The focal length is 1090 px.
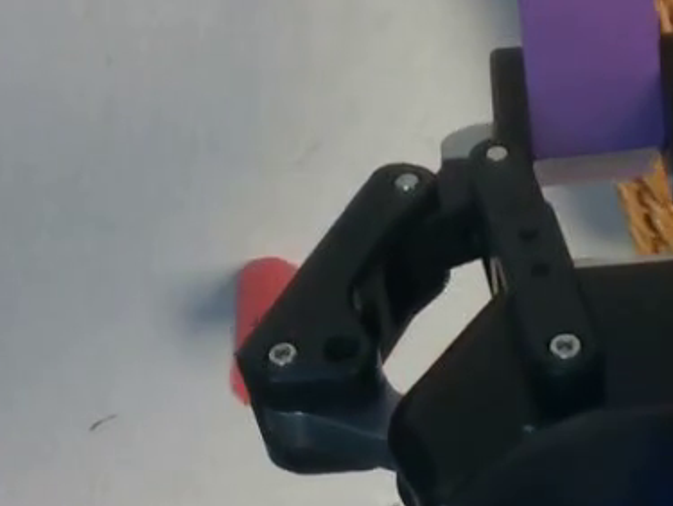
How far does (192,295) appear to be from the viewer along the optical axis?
476mm

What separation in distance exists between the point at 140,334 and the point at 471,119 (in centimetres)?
17.4

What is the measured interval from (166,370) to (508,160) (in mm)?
353

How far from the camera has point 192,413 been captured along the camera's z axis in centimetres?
52.0

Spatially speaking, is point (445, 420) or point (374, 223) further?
point (374, 223)

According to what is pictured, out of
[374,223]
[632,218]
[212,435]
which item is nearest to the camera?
[374,223]

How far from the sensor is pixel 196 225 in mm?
454

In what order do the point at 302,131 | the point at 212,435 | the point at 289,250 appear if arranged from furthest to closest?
1. the point at 212,435
2. the point at 289,250
3. the point at 302,131

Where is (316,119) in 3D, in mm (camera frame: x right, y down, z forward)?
(-8, -52, 427)

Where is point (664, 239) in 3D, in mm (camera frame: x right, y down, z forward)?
(123, -5, 399)

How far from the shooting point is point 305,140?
17.01 inches

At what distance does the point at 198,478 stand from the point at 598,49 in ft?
1.298

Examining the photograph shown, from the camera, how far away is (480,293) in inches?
19.07

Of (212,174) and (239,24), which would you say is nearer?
(239,24)

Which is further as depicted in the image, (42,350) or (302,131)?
(42,350)

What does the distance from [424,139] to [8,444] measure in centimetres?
24.6

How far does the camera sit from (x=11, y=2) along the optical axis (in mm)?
393

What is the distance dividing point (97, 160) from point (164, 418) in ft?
0.471

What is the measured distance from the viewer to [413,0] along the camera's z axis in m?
0.398

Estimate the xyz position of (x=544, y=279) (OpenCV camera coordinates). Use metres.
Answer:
(0.028, 0.004, 0.145)

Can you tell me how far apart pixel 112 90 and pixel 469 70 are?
0.439 feet

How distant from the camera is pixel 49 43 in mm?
403

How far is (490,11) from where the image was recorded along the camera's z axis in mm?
402
